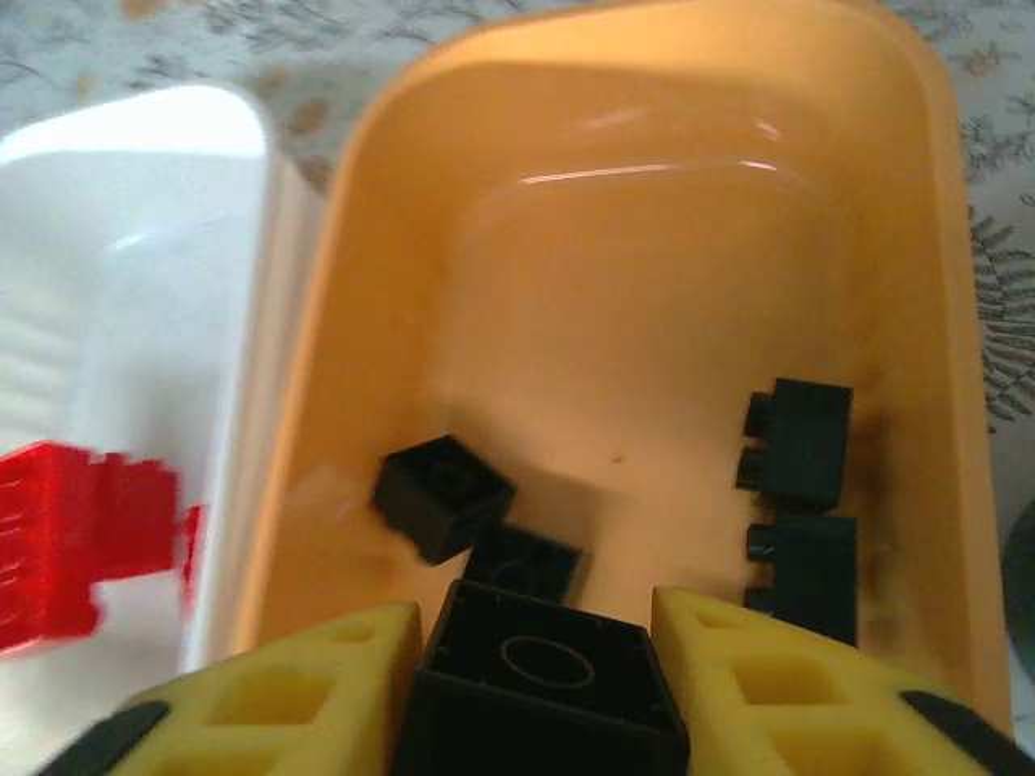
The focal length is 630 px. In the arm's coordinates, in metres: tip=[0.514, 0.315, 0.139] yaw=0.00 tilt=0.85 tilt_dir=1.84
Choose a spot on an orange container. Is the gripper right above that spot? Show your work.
Orange container: pixel (612, 217)
Where the gripper would land: (530, 628)
Offset right in the image ≈ 0.006 m
Offset up in the image ≈ 0.139 m
Image right, in the arm's axes = (cos(yaw), sin(yaw)) = (cos(0.00), sin(0.00)) = (1.000, 0.000)
Image up, in the arm's axes = (-sin(yaw), cos(yaw)) = (0.000, 1.000)
Move = offset right × image right + offset up × image up = 0.006 × (1.000, 0.000) + 0.139 × (0.000, 1.000) = (0.006, 0.139) m
Goal = tip + move = (0.514, 0.315) + (0.006, 0.139) = (0.520, 0.454) m
Distance to move = √(0.006² + 0.139²) = 0.139 m
Lined up (within 0.02 m)? 0.139 ≥ 0.02, so no
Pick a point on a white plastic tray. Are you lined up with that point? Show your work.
White plastic tray: pixel (159, 222)
Where the gripper would land: (530, 628)
Offset right in the image ≈ -0.200 m
Offset up in the image ≈ 0.180 m
Image right, in the arm's axes = (cos(yaw), sin(yaw)) = (cos(0.00), sin(0.00)) = (1.000, 0.000)
Image up, in the arm's axes = (-sin(yaw), cos(yaw)) = (0.000, 1.000)
Move = offset right × image right + offset up × image up = -0.200 × (1.000, 0.000) + 0.180 × (0.000, 1.000) = (-0.200, 0.180) m
Goal = tip + move = (0.514, 0.315) + (-0.200, 0.180) = (0.314, 0.495) m
Distance to move = √((-0.200)² + 0.180²) = 0.269 m
Lined up (within 0.02 m)? 0.269 ≥ 0.02, so no
